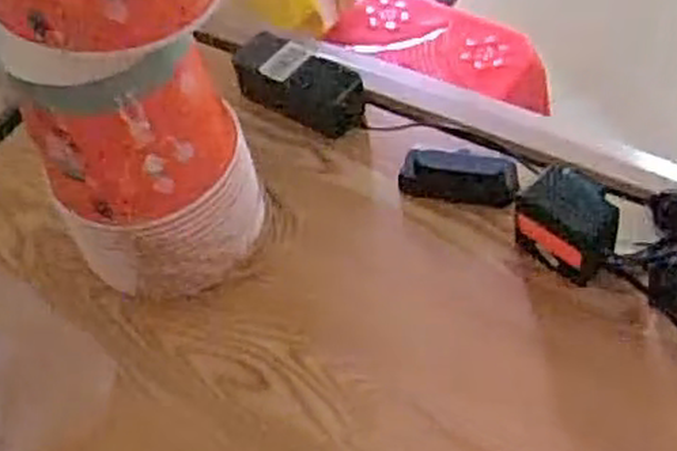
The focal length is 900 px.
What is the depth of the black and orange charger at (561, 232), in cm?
76.0
